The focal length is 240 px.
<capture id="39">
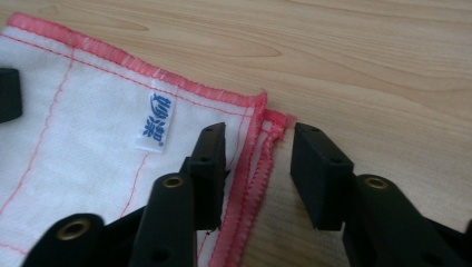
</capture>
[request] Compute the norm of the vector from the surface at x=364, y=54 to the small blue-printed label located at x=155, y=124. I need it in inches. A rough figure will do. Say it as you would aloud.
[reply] five inches
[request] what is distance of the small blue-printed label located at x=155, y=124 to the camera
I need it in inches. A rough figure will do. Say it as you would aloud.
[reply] four inches
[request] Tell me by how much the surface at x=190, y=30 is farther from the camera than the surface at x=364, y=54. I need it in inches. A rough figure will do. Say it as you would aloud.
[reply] one inch
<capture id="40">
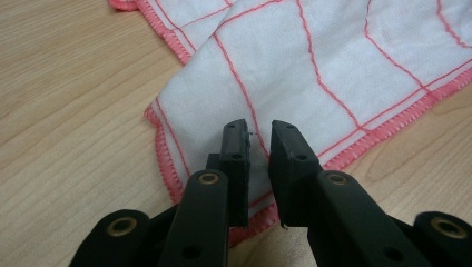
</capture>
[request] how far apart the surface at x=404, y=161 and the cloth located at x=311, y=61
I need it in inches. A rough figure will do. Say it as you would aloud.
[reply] three inches
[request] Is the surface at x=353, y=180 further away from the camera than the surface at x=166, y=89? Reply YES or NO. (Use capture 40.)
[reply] NO
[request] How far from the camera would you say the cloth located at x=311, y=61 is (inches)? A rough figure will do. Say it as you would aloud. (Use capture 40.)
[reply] five inches
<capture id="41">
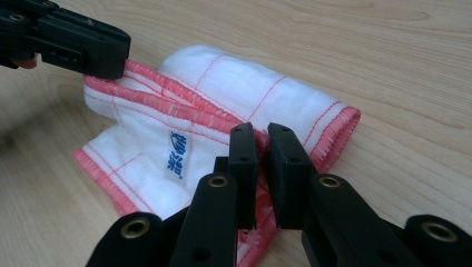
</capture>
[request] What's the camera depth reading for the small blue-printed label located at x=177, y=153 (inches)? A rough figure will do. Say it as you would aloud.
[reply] five inches
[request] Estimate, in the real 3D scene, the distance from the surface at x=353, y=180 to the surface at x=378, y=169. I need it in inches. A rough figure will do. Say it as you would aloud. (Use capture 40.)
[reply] two inches
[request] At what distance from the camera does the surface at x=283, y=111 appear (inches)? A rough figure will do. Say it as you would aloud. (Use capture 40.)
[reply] five inches
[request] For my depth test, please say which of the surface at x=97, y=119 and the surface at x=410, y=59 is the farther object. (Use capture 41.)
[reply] the surface at x=97, y=119
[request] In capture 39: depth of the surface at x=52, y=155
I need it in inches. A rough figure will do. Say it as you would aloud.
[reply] five inches
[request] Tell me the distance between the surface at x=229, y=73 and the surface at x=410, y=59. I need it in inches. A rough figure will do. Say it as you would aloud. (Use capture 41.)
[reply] five inches
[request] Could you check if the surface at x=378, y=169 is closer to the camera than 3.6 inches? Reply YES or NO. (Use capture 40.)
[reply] NO
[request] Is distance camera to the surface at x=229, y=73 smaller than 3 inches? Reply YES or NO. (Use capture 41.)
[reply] NO
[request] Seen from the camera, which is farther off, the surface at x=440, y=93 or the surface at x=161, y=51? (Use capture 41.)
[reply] the surface at x=161, y=51
